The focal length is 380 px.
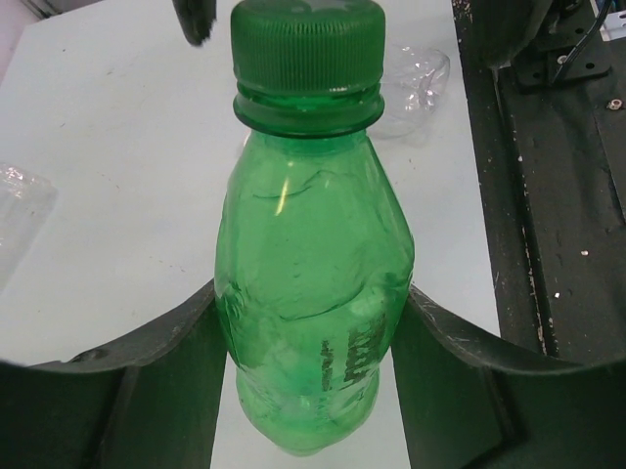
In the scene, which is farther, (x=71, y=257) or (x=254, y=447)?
(x=71, y=257)

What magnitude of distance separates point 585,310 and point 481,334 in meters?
0.230

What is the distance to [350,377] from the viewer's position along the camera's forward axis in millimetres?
117

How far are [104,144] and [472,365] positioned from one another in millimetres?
539

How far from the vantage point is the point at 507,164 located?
0.325 m

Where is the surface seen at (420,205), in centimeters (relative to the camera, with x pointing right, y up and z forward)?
(9.0, 2.8, 33.2)

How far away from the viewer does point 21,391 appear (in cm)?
4.4

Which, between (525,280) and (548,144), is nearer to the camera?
(525,280)

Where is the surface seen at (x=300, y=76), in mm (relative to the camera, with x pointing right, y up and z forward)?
(-3, 29, 69)

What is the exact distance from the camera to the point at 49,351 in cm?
39.6

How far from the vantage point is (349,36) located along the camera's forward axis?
0.068 metres

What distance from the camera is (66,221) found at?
1.509 feet

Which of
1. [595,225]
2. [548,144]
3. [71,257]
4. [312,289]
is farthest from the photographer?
[71,257]

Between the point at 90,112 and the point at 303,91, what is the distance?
0.569 meters

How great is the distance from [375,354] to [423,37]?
384 millimetres

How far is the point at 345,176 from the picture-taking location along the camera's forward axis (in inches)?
3.37

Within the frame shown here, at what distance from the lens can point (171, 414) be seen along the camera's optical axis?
0.083 metres

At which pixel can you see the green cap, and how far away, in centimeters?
[306,50], 6.7 centimeters
